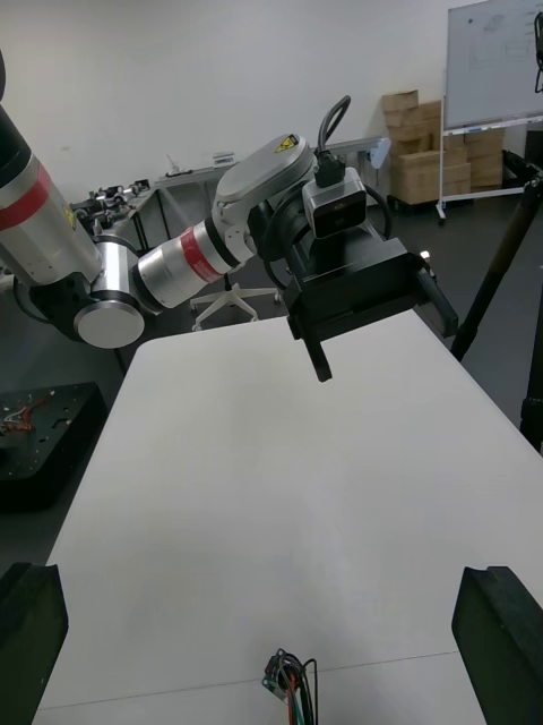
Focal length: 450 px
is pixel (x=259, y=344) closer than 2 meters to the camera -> Yes
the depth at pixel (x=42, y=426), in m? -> 2.1 meters
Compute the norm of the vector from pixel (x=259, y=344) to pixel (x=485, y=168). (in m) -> 4.4 meters
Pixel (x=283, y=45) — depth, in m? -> 4.2 meters
